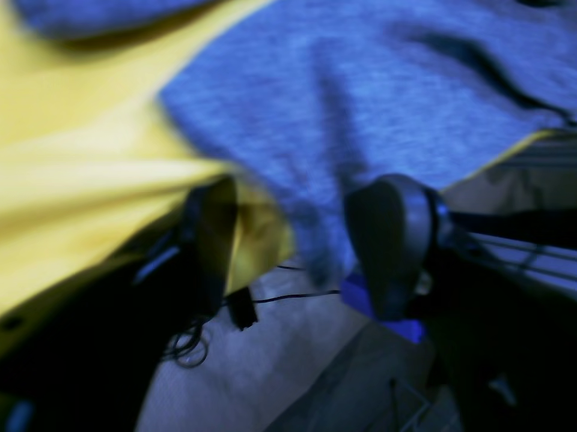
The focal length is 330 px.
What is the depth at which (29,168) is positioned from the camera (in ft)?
0.303

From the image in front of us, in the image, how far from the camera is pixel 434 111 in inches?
6.63

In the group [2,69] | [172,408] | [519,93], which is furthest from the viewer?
[172,408]

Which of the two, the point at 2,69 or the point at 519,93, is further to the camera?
the point at 519,93

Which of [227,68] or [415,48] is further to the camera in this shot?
[415,48]

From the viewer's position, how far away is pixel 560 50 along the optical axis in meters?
0.218

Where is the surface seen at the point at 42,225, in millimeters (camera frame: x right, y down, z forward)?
(-69, 3, 97)

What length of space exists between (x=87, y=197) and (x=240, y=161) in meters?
0.048

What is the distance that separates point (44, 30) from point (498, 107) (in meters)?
0.222

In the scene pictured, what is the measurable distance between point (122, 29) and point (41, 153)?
42 millimetres

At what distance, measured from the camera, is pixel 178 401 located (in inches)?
32.91

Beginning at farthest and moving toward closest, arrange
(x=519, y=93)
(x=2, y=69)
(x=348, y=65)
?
(x=519, y=93), (x=348, y=65), (x=2, y=69)

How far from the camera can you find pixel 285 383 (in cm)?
99.3

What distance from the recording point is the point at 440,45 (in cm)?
16.5

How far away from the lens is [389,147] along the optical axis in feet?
0.504

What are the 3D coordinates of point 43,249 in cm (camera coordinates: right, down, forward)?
(-7.0, 1.0, 9.9)

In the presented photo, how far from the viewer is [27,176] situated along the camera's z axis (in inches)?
3.62

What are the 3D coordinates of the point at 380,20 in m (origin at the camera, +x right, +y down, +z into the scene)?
(0.041, -0.087, 0.143)

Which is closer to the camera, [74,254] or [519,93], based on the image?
[74,254]

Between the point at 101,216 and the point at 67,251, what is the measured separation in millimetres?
14

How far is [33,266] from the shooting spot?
9.9 cm

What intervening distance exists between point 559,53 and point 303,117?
0.726 ft

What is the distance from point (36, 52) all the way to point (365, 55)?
4.61 inches
